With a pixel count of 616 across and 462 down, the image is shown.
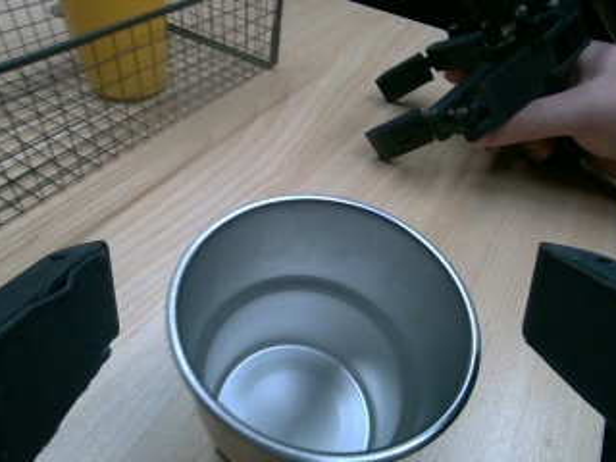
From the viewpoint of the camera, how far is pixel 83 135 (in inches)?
10.65

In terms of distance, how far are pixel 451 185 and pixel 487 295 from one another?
0.089 metres

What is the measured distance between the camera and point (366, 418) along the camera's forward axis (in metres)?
0.165

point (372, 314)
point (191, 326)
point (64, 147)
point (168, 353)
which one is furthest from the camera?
point (64, 147)

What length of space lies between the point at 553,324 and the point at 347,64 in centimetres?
36.0

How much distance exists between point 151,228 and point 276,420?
0.406ft

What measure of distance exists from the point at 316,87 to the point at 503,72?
0.160 meters

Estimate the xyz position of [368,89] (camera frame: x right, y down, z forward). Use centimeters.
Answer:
(5.2, -12.3, 36.9)

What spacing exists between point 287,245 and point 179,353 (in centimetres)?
6.3

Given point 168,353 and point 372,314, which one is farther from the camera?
point 168,353

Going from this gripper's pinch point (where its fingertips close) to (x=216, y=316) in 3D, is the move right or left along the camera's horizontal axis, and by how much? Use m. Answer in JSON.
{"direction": "left", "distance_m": 0.033}

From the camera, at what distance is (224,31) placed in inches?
16.22

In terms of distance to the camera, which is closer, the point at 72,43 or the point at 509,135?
the point at 72,43

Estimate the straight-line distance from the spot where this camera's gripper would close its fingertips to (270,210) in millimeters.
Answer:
28

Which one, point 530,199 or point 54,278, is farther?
point 530,199

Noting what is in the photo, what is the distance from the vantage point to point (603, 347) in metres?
0.072

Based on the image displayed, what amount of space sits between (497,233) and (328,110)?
0.157 metres

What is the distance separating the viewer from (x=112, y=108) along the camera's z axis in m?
0.297

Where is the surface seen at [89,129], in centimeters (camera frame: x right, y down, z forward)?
(-15.0, -6.9, 27.5)

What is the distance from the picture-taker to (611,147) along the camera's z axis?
0.840 feet

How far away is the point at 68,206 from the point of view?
0.227 metres

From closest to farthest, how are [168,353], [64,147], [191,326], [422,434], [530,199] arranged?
[422,434], [191,326], [168,353], [64,147], [530,199]

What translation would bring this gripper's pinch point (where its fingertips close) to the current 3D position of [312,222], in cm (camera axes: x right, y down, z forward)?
(0.0, -1.0, 2.8)

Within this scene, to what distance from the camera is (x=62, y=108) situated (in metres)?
0.285

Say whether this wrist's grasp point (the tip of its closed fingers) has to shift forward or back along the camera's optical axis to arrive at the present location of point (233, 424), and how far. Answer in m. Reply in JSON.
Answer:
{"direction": "back", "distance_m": 0.031}

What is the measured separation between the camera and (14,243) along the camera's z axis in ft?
0.673

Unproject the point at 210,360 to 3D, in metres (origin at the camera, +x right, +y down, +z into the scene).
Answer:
(-0.036, 0.047, 0.150)
